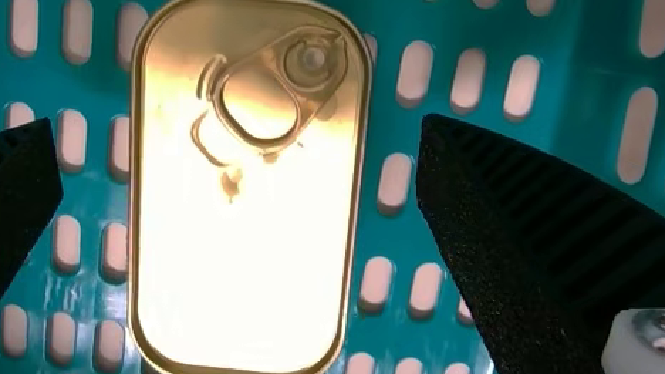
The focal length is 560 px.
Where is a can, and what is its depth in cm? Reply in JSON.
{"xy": [250, 83], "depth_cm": 13.2}
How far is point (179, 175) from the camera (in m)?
0.137
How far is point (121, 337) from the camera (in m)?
0.201
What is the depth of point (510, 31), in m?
0.177
